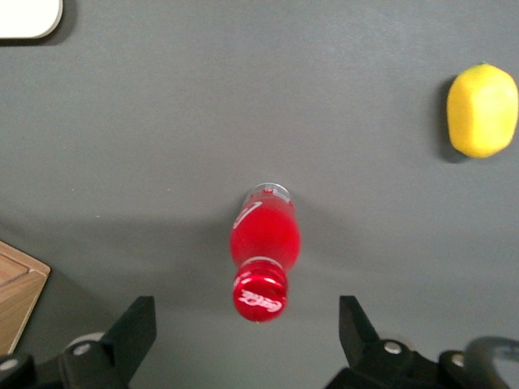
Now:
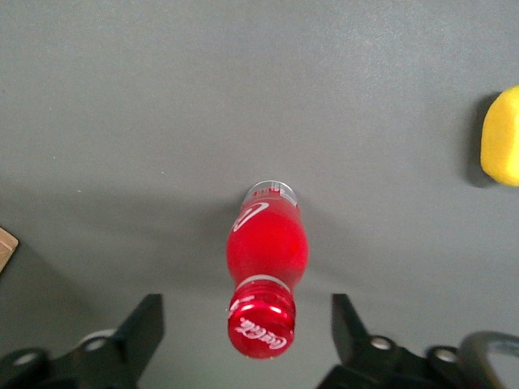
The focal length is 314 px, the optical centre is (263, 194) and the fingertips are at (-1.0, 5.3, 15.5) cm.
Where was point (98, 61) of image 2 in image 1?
[100, 100]
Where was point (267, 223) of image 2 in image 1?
[261, 217]
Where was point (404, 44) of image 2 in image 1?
[365, 46]
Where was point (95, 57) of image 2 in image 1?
[97, 97]
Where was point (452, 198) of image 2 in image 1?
[431, 177]
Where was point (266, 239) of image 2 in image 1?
[260, 230]
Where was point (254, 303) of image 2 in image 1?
[252, 277]
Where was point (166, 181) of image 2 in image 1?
[172, 196]
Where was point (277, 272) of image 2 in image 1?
[272, 254]
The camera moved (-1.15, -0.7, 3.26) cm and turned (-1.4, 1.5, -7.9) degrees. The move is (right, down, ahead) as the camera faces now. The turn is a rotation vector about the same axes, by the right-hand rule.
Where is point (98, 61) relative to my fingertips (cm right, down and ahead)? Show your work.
Same point in image 1: (100, 100)
Lens distortion: small
With the camera's turn undone = (100, 100) rotated by (1.4, -1.5, 7.9) degrees = (103, 68)
Shift in y = 68 - 61 = 7 px, too small to triangulate
Depth ≈ 27.8 cm
Right of the camera ≈ -14.8 cm
Down from the camera ≈ -11.9 cm
Offset = (right, down, depth) - fingertips = (-14.8, -11.9, 27.8) - (-1.0, 5.3, 15.5) = (-13.8, -17.2, 12.3) cm
Between the fingers? no
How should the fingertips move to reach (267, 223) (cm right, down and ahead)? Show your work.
Same point in image 1: (261, 217)
Lens distortion: small
With the camera's turn undone = (261, 217) rotated by (1.4, -1.5, 7.9) degrees = (250, 208)
Shift in x = 250 - 267 = -17 px
Pixels from centre = 250 - 263 = -13 px
Depth = (focal length · move right - pixels from centre · move ahead) / shift = (314 · (-1.15) - (-13) · 3.26) / (-17) = (-361.1 - (-42.38)) / (-17) = -318.72 / (-17) = 18.7 cm
Right of the camera = (x - centre x) · depth / focal length = (267 - 263) · 18.7 / 314 = 0.2 cm
Down from the camera = (y - centre y) · depth / focal length = (223 - 194) · 18.7 / 314 = 1.7 cm
Offset = (right, down, depth) - fingertips = (0.2, 1.7, 18.7) - (-1.0, 5.3, 15.5) = (1.2, -3.6, 3.2) cm
Between the fingers? no
